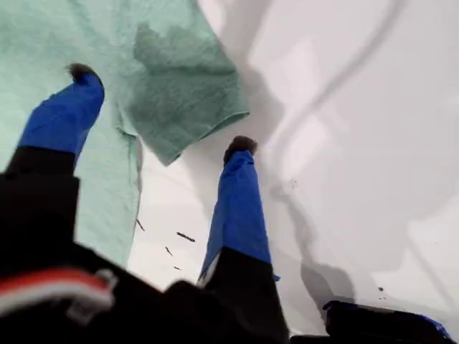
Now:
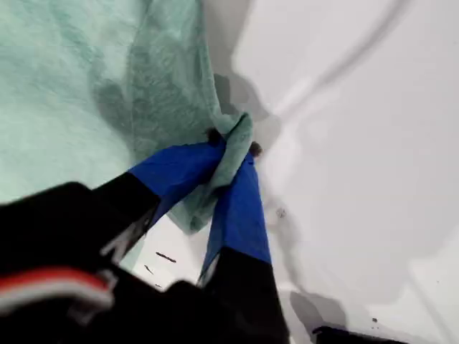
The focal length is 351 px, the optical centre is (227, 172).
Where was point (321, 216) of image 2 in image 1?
[329, 187]
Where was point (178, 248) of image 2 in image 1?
[197, 227]
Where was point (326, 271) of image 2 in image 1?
[334, 241]
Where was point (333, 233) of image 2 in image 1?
[340, 203]
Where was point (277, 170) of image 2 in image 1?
[289, 143]
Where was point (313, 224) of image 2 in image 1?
[321, 195]
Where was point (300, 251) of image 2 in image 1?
[310, 223]
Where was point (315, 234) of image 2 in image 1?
[324, 205]
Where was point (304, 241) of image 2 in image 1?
[313, 212]
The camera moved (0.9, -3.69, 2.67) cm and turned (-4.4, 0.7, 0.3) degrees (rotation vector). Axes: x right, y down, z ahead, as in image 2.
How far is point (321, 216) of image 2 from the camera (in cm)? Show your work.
Same point in image 1: (329, 187)
Lens distortion: small
With the camera's turn undone = (329, 187) rotated by (4.4, -0.7, -0.3) degrees = (324, 160)
Shift in y = 160 - 216 = -56 px
Pixels from centre = 160 - 172 = -12 px
Depth = (focal length × move down - pixels from centre × move ahead) / shift = (351 × (-3.69) - (-12) × 2.67) / (-56) = (-1295.19 - (-32.04)) / (-56) = -1263.15 / (-56) = 22.6 cm
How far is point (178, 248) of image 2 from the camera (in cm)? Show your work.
Same point in image 1: (197, 227)
Lens distortion: small
With the camera's turn undone = (197, 227) rotated by (4.4, -0.7, -0.3) degrees = (193, 200)
Shift in y = 200 - 248 = -48 px
Pixels from centre = 200 - 172 = 28 px
Depth = (focal length × move down - pixels from centre × move ahead) / shift = (351 × (-3.69) - 28 × 2.67) / (-48) = (-1295.19 - 74.76) / (-48) = -1369.95 / (-48) = 28.5 cm
